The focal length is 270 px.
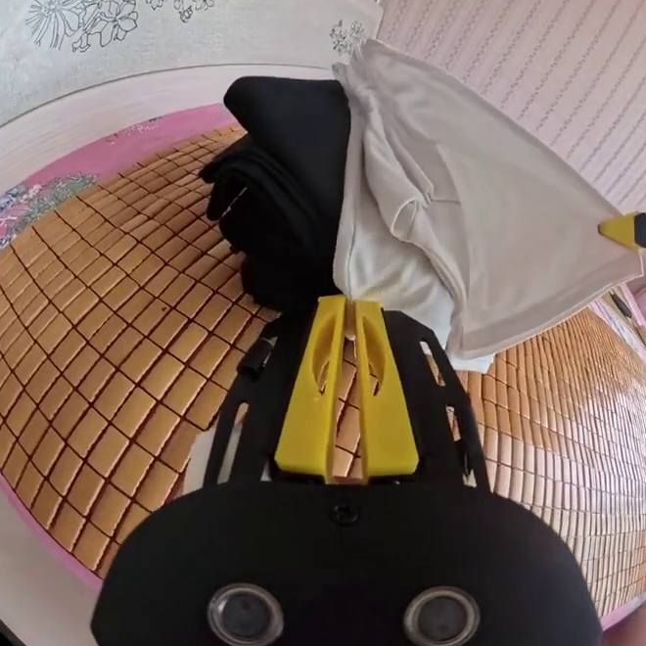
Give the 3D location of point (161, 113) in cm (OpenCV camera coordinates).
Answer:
(-29.8, -35.2, 34.9)

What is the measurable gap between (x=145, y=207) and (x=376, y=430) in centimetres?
31.5

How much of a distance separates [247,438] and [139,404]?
0.476 ft

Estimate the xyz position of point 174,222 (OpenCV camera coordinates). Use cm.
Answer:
(-15.6, -9.9, 25.3)

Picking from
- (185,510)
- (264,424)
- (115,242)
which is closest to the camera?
(185,510)

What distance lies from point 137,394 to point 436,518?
0.194m

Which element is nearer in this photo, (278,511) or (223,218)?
(278,511)

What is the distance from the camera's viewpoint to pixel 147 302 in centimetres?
20.3

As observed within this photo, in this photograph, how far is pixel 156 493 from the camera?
0.454ft

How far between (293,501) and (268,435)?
0.83 inches

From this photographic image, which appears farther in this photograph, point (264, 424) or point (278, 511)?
point (264, 424)

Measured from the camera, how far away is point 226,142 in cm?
36.5

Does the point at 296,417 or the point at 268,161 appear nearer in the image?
the point at 296,417

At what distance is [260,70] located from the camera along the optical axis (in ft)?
1.527

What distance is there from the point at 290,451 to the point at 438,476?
37 millimetres

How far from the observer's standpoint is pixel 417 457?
0.203ft

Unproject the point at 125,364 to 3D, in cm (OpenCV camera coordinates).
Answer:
(-14.4, 3.3, 17.4)

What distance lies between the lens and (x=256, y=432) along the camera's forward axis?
70 millimetres

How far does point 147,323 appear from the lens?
195mm

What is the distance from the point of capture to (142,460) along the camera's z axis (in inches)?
5.77

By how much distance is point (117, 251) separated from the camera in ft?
0.705

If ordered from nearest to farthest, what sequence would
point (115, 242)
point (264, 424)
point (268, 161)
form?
point (264, 424)
point (268, 161)
point (115, 242)

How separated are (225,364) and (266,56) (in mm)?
688
